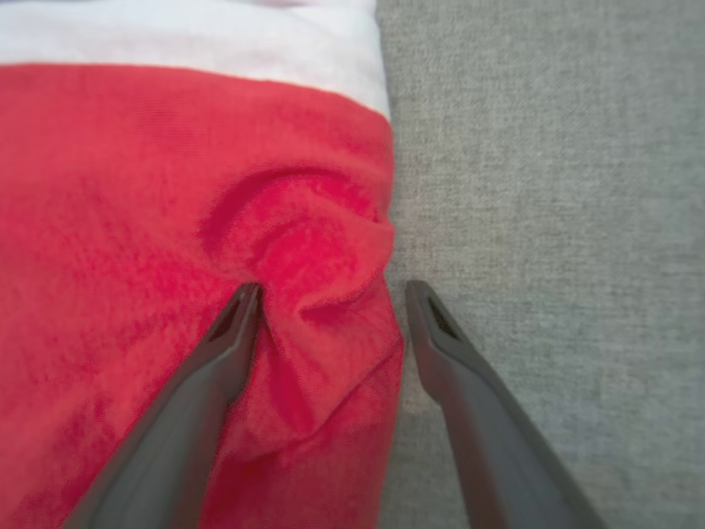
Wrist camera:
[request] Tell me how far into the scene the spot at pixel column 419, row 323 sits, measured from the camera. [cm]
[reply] 8.8 cm
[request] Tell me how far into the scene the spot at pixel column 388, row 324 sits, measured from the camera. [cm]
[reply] 9.2 cm
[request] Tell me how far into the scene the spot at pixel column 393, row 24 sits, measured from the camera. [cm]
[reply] 10.7 cm
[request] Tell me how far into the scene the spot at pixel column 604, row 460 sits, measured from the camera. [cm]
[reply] 8.8 cm
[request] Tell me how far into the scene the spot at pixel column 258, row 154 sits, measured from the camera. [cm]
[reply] 9.3 cm
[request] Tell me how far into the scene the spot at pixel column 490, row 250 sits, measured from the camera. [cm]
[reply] 9.5 cm
